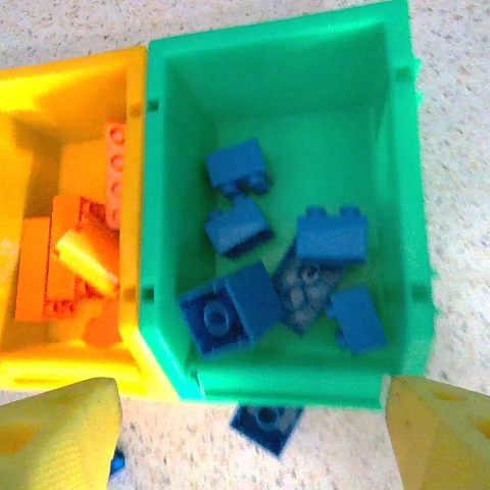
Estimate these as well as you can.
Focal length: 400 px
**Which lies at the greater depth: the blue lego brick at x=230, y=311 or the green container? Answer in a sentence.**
Of the blue lego brick at x=230, y=311 and the green container, the one farther from the camera is the green container.

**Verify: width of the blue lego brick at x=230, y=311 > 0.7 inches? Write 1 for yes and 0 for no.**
1

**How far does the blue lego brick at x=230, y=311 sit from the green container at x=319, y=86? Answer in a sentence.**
The vector from the green container at x=319, y=86 to the blue lego brick at x=230, y=311 has a length of 5.1 inches.

